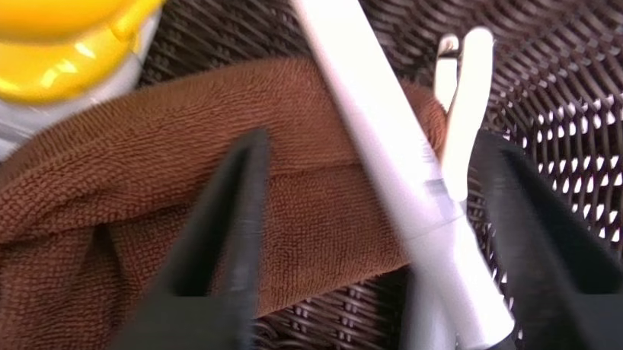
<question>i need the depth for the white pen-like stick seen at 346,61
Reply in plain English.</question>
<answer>About 13.5 cm.</answer>
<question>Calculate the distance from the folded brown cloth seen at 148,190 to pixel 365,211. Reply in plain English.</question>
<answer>Looks like 6.1 cm.</answer>
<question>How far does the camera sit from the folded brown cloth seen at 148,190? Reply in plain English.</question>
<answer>Around 11.3 cm.</answer>
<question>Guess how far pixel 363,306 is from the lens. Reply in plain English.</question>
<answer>Around 21.8 cm.</answer>
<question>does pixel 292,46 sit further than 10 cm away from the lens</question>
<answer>Yes</answer>
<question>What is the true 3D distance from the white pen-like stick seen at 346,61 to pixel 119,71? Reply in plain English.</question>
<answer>approx 7.2 cm</answer>
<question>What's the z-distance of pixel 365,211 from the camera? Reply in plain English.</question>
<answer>Approximately 14.2 cm.</answer>
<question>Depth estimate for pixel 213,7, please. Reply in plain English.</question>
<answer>Roughly 20.9 cm.</answer>
